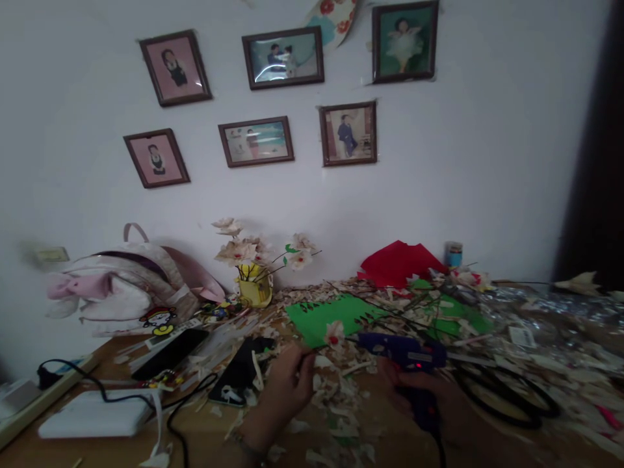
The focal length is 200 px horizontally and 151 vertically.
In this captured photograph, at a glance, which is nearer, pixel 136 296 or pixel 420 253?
pixel 136 296

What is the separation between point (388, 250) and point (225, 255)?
523mm

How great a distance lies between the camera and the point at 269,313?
0.586 m

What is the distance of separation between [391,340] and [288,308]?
372 millimetres

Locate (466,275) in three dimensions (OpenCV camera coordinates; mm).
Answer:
(385, 138, 549)

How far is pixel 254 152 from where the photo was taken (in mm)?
581

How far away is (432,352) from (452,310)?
0.348 m

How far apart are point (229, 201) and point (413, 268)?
687 mm

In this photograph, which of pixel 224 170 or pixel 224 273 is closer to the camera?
pixel 224 170

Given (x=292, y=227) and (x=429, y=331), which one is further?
(x=292, y=227)

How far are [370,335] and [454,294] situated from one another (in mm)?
495

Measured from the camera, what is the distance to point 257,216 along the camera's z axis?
0.658 m

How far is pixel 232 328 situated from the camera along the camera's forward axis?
51.9 centimetres

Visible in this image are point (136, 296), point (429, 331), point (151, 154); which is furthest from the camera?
point (151, 154)

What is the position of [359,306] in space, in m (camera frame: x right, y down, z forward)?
(0.125, 0.259, 0.565)

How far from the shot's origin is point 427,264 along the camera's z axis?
728 mm

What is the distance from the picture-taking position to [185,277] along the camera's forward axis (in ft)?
2.296

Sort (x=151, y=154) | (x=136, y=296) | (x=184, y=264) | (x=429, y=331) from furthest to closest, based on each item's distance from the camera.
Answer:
1. (x=184, y=264)
2. (x=151, y=154)
3. (x=429, y=331)
4. (x=136, y=296)

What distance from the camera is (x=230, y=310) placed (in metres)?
0.573

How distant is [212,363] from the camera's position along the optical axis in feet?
1.341

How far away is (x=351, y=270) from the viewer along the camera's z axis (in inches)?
28.35

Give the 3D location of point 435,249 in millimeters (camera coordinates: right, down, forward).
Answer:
(399, 66, 703)

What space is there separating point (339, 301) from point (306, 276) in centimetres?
16.9
